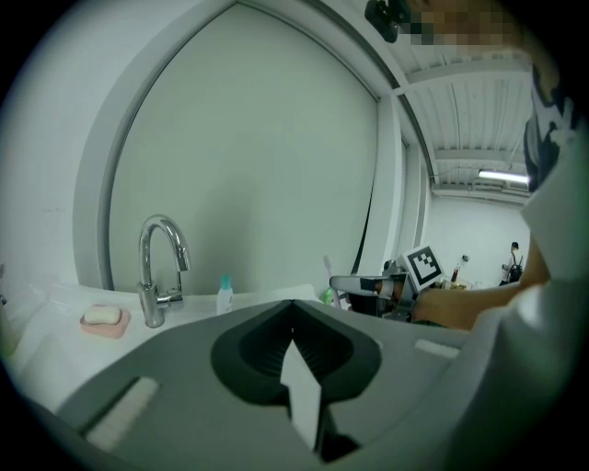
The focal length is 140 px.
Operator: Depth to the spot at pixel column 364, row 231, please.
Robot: 45.8 inches.
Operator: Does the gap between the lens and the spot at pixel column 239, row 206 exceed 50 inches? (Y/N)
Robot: N.
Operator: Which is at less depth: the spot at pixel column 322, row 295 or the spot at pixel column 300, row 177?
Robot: The spot at pixel column 300, row 177.
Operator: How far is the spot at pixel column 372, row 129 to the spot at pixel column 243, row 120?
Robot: 47.9 inches.
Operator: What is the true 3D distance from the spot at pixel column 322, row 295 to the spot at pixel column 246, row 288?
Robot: 23.7 inches.
